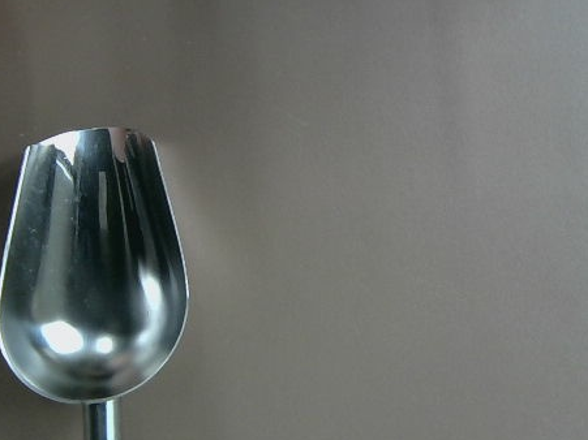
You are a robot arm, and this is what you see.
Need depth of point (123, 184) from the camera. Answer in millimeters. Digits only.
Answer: 341
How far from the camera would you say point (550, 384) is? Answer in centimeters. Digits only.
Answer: 36.7
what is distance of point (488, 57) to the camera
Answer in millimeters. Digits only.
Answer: 362
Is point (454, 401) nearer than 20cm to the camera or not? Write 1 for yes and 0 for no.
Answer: 0
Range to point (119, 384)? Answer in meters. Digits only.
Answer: 0.322
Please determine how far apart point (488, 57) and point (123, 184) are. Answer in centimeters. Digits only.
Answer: 23.0
